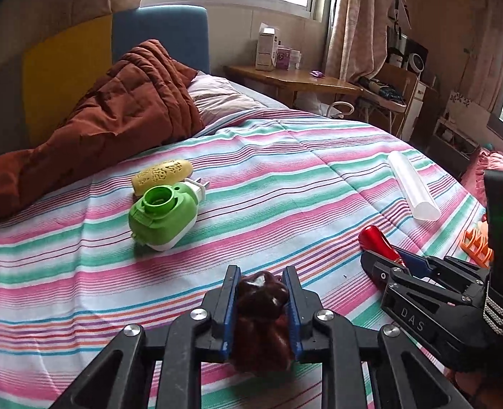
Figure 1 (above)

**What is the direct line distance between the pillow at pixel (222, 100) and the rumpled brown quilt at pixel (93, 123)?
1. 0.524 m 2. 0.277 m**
2

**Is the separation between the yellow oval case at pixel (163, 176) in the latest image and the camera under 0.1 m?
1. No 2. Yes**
1

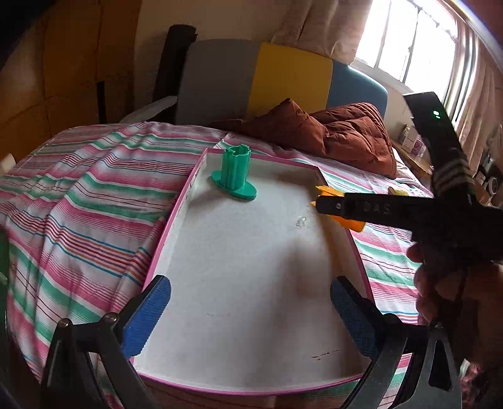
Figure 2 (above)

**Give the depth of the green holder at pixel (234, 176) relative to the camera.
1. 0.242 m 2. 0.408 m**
1

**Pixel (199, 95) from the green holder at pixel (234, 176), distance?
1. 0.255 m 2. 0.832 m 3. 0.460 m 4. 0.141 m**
2

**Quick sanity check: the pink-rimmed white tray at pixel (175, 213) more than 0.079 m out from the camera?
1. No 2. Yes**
2

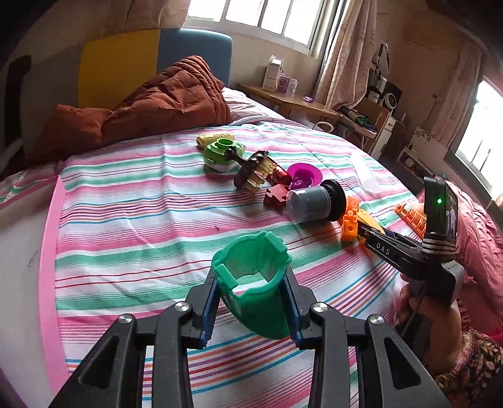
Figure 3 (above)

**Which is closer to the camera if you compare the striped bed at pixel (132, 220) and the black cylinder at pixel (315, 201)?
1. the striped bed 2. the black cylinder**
1

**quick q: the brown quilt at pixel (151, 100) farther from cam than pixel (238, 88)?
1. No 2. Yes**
1

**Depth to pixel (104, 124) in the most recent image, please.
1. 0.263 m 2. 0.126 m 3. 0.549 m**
1

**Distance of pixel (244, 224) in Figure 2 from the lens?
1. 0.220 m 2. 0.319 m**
1

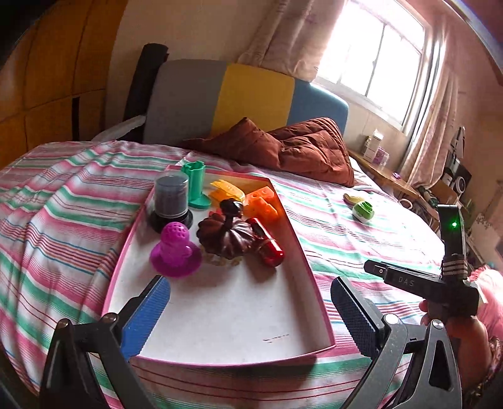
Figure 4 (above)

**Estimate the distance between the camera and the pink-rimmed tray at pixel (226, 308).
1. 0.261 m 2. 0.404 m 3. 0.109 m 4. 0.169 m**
4

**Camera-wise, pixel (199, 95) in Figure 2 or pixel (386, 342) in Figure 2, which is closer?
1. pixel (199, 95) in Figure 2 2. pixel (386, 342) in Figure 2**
2

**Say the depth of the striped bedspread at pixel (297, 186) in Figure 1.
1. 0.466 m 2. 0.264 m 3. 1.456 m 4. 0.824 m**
2

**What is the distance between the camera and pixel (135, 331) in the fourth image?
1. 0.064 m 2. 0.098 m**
1

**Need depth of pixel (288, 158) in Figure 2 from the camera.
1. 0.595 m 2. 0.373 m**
2

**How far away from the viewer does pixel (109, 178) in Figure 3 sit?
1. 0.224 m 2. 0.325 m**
1

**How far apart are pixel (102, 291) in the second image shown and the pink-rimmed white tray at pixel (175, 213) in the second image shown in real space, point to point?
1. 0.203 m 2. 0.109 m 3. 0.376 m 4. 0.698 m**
2

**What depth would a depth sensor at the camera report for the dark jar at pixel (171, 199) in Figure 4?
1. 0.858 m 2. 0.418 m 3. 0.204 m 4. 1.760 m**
3

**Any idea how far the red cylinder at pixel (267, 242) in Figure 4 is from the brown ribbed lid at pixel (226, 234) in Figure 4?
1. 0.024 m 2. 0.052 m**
2

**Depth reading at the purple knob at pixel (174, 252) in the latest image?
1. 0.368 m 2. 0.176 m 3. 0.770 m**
2

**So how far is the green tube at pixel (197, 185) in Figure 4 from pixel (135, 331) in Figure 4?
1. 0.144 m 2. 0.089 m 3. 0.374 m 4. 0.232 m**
4

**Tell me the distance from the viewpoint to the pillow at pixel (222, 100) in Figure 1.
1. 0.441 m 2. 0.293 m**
1

